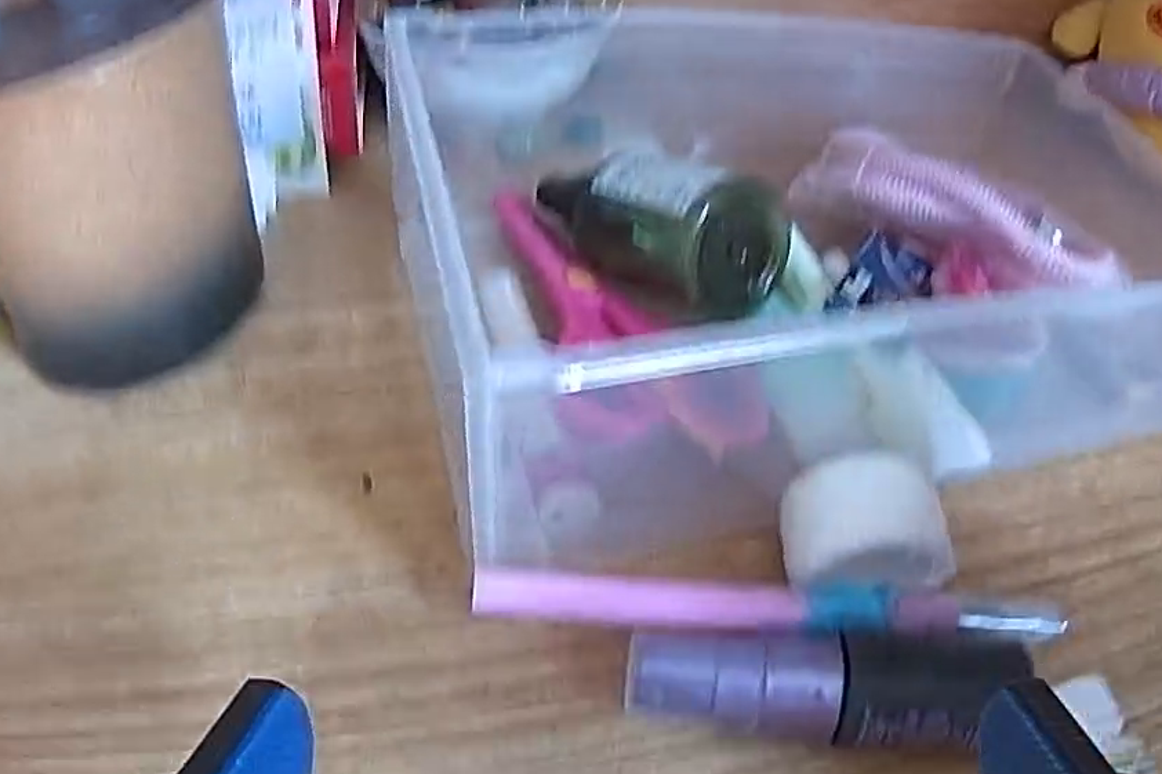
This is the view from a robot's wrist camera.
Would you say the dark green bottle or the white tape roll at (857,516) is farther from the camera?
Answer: The dark green bottle.
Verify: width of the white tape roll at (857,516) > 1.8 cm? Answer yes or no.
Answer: Yes.
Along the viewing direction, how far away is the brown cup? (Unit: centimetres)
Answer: 14.6 cm.
